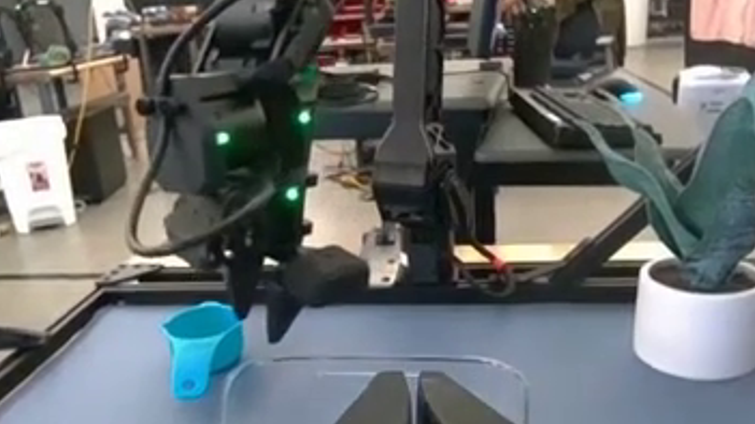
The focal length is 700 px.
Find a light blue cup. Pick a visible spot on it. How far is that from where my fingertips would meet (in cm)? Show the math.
Where the fingertips would meet: pixel (412, 402), depth ≈ 11.0 cm
Light blue cup: pixel (201, 330), depth ≈ 68.6 cm
Forward = object depth - fingertip depth = 68.6 - 11.0 = 57.6 cm
Right of the fingertips ≈ -15.5 cm
Down from the fingertips ≈ 2.9 cm
Total distance = sqrt(forward^2 + right^2 + down^2) = sqrt(57.6^2 + (-15.5)^2 + 2.9^2) = 59.7 cm
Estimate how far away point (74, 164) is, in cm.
464.3
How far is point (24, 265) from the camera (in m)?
3.708
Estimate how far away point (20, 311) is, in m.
3.112
